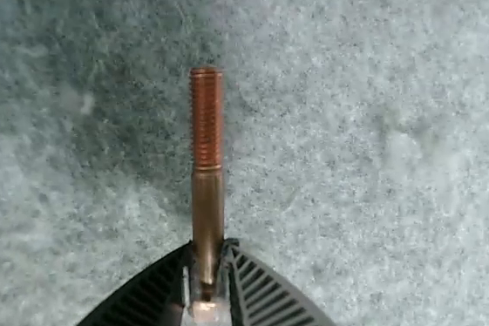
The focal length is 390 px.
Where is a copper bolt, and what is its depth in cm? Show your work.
Position in the image: (207, 91)
Endpoints: (206, 67), (209, 299)
Span in pixels = √((209 - 206)² + (299 - 67)²) = 232 px
True span ≈ 7.1 cm
Depth = focal length · true span / span in pixels = 390 · 7.1 / 232 = 11.9 cm
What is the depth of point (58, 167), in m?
0.127
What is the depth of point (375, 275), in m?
0.182
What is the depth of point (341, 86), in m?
0.167
